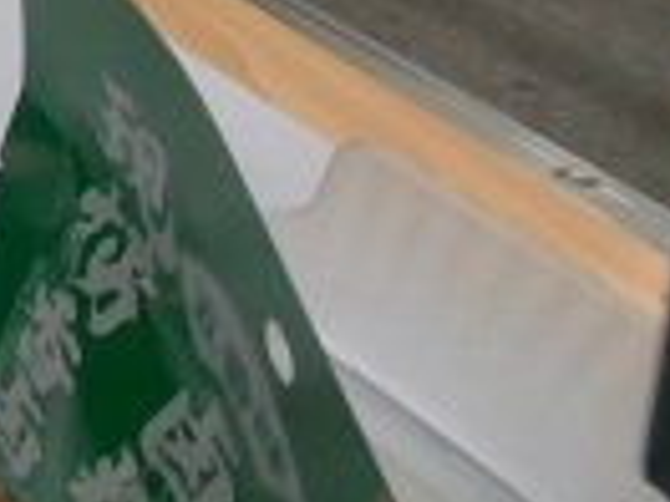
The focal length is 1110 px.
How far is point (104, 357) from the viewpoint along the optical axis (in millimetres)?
186

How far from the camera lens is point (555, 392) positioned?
34.6 cm

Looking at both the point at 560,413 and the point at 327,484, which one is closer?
the point at 327,484

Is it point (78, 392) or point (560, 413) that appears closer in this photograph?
point (78, 392)

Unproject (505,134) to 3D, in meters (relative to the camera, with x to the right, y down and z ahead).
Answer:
(0.190, -0.137, 1.358)

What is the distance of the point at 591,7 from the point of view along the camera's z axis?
1.524m

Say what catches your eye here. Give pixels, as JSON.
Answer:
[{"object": "clear plastic tray", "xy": [474, 443]}]

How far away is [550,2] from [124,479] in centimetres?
141.3

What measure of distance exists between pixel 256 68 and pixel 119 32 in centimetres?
34.8

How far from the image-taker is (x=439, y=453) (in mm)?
376

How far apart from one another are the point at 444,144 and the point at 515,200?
0.039m

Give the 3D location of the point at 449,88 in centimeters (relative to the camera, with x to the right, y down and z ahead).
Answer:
(13.0, -19.8, 139.2)

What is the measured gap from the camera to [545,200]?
0.469 meters

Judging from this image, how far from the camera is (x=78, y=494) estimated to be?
19.5 cm

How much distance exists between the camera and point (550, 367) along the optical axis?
0.342 m

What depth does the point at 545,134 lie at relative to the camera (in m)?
1.374

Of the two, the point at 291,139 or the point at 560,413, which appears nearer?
the point at 560,413

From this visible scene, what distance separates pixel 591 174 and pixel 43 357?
3.885 feet
